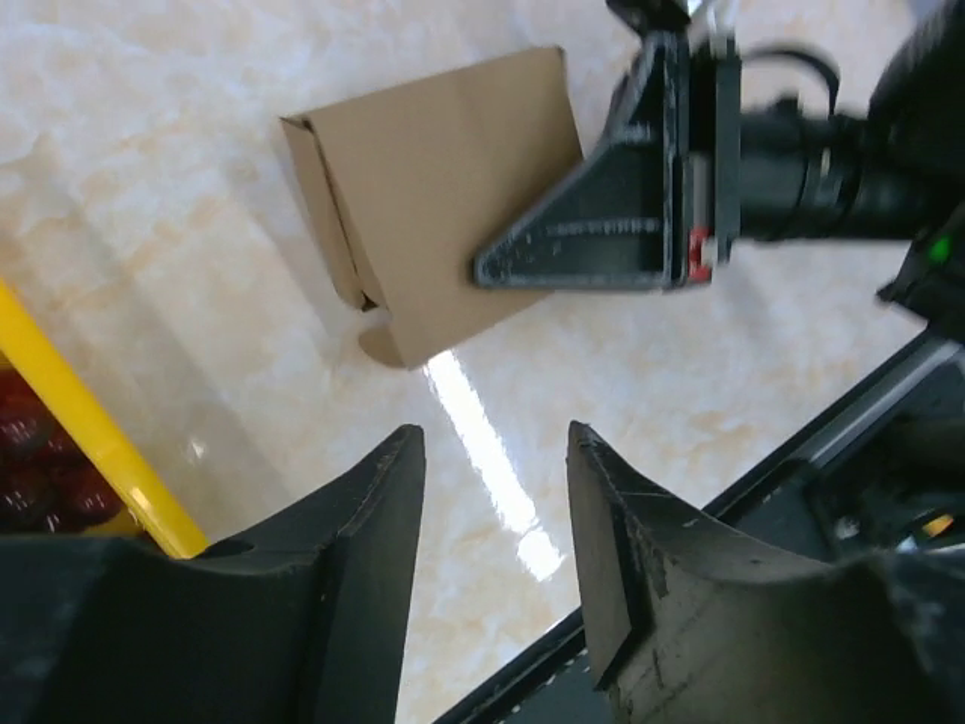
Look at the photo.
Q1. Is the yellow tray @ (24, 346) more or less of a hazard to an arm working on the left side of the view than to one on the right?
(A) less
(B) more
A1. (B) more

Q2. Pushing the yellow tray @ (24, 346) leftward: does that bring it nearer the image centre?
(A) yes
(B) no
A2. (B) no

